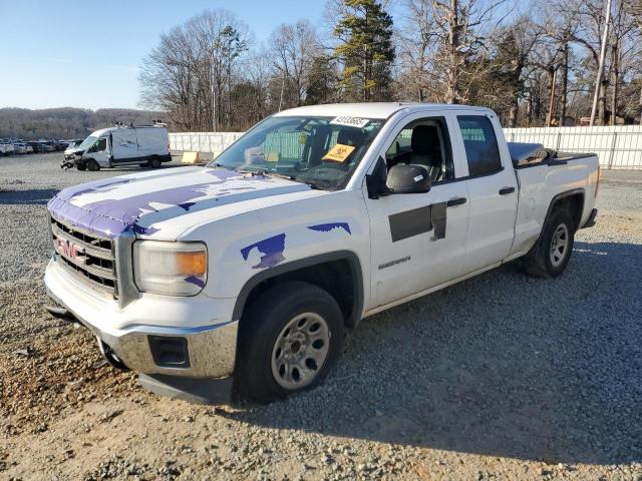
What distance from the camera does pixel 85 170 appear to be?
1038 inches

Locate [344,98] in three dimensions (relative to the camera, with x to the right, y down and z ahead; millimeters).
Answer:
(2527, -15215, 53531)

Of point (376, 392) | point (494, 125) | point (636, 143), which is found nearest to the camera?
point (376, 392)

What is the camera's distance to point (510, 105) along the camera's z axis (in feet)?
137

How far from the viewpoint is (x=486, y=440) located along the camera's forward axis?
294cm

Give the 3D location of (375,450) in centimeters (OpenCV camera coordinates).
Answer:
(31, 119, 284)

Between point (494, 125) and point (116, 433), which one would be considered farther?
point (494, 125)

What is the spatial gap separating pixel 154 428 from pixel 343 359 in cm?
146

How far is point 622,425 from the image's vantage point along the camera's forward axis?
3070mm

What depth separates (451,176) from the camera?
13.7 feet

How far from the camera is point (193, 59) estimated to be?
72.3 meters

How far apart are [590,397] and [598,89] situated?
36119 millimetres

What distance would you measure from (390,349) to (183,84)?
78.2 m

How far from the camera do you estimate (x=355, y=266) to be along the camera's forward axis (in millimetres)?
3363

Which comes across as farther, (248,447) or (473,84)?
(473,84)

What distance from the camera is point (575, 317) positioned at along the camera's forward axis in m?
4.73

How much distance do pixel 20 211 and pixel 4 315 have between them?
312 inches

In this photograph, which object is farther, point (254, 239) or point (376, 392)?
point (376, 392)

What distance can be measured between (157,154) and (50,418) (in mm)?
26105

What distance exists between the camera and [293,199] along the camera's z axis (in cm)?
312

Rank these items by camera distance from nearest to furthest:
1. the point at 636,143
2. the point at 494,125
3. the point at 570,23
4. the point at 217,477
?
the point at 217,477, the point at 494,125, the point at 636,143, the point at 570,23

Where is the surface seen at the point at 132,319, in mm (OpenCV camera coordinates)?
(-1029, 431, 2732)

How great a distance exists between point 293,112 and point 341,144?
3.58 ft
